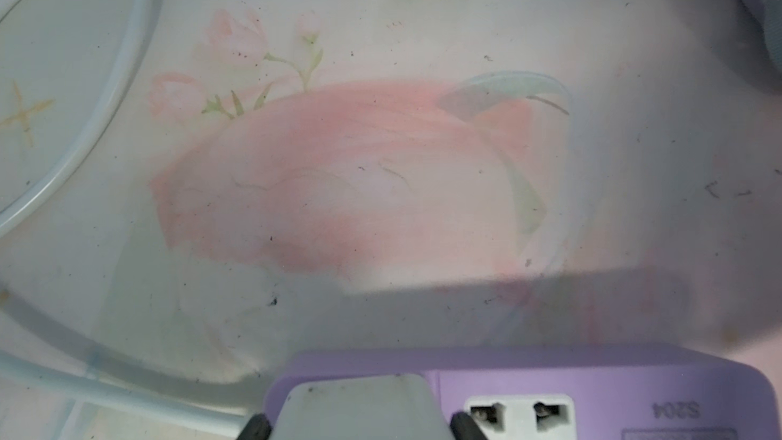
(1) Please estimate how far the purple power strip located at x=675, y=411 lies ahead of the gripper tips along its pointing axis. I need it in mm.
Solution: 9 millimeters
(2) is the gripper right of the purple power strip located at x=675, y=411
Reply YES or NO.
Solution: NO
